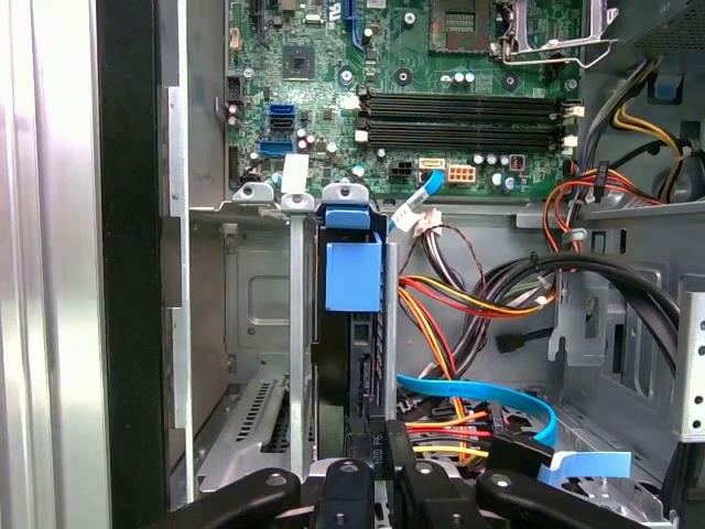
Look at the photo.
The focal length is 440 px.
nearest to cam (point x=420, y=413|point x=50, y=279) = point x=420, y=413
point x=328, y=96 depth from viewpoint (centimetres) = 30
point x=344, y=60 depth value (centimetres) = 30
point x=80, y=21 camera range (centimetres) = 30
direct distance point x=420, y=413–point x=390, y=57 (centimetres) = 24
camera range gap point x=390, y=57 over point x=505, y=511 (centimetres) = 20
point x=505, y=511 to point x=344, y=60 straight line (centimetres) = 28
